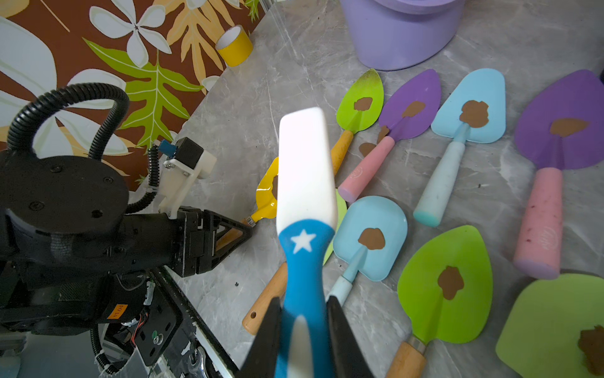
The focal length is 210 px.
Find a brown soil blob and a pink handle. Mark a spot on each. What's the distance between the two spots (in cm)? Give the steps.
Brown soil blob: pixel (450, 278), depth ≈ 20.7 cm
Pink handle: pixel (539, 239), depth ≈ 17.1 cm
Offset across the image ≈ 6.4 cm
Depth offset = 20.7 − 17.1 = 3.6 cm
Distance = √(offset across the image² + depth offset²) = √(6.4² + 3.6²) = 7.3 cm
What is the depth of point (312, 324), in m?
0.08
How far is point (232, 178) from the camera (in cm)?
40.3
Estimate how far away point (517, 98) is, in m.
0.26
